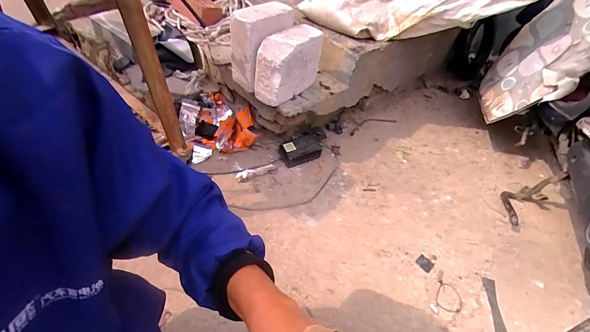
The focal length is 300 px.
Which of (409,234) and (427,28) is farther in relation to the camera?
(427,28)

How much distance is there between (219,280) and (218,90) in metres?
0.973

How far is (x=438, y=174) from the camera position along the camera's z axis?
1210mm

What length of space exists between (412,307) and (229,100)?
36.99 inches

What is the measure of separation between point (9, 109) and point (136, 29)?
0.624 metres

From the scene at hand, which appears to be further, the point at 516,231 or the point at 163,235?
the point at 516,231

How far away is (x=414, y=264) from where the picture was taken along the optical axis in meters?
0.935

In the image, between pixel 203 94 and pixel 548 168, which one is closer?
pixel 203 94

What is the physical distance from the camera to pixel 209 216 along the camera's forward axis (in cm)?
37.1

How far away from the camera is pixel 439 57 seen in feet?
5.233

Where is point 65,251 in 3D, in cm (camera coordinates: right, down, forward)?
(-17.2, 6.4, 22.7)

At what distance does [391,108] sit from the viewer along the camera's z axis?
144.0 centimetres

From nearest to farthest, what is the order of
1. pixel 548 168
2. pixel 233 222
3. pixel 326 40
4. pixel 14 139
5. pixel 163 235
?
pixel 14 139 < pixel 163 235 < pixel 233 222 < pixel 326 40 < pixel 548 168

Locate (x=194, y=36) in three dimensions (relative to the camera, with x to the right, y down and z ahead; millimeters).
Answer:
(-380, -489, 1143)

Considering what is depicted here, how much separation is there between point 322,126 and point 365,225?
45.7 cm

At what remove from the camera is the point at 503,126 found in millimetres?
1343

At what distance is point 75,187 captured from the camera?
0.208m

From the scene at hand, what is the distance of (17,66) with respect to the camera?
172 millimetres

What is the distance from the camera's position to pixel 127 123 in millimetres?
243

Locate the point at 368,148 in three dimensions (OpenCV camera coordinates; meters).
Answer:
(0.307, -0.072, 1.263)

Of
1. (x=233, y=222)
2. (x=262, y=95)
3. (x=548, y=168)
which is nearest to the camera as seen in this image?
(x=233, y=222)

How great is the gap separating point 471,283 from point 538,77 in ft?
2.581

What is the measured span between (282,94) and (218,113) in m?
0.348
